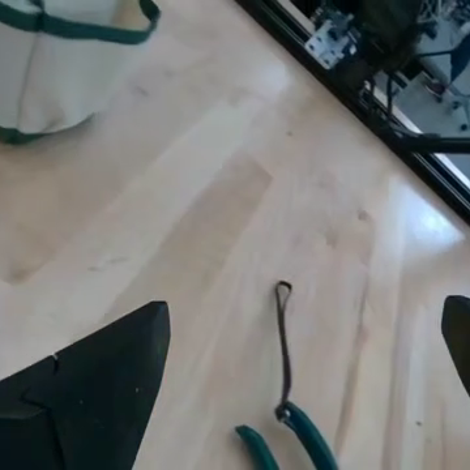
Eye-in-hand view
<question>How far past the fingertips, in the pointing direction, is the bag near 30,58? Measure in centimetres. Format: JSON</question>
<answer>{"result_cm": 13.9}</answer>
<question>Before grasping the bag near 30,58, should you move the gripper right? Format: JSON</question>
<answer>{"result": false}</answer>
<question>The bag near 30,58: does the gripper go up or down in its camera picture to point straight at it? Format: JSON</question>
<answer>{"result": "up"}</answer>
